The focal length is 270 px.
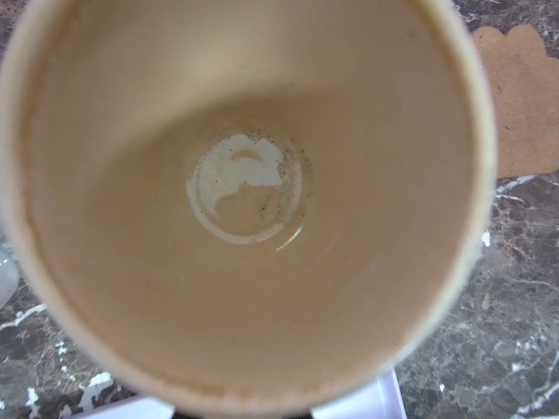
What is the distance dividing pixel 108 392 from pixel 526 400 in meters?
0.332

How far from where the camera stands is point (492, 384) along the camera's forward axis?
252 millimetres

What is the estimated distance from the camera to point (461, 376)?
246 mm

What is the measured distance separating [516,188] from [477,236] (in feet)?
0.886

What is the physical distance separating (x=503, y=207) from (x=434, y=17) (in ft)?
0.868

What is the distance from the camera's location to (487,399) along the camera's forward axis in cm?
25.1

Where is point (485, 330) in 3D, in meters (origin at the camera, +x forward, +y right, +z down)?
(0.251, 0.166, 0.092)

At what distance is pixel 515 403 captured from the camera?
10.08 inches

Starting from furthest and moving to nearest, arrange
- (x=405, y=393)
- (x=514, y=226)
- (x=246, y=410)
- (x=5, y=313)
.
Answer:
1. (x=514, y=226)
2. (x=405, y=393)
3. (x=5, y=313)
4. (x=246, y=410)

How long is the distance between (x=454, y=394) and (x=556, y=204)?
0.571ft

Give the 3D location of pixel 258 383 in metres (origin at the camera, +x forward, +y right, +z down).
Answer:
(0.049, -0.004, 0.029)

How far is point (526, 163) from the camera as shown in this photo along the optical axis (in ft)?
0.838

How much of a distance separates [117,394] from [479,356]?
286mm

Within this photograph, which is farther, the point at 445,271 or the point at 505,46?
the point at 505,46

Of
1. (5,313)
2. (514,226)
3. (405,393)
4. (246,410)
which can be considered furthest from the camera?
(514,226)

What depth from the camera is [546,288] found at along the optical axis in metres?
0.264

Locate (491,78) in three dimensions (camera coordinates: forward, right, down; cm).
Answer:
(25.0, 17.4, -10.4)

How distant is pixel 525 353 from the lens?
259 millimetres

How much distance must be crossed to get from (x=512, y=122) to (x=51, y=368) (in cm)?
40.6

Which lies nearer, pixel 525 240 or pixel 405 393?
pixel 405 393

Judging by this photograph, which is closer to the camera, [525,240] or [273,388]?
[273,388]

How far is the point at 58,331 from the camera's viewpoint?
17.7 centimetres

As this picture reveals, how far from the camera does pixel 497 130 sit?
25.0 centimetres
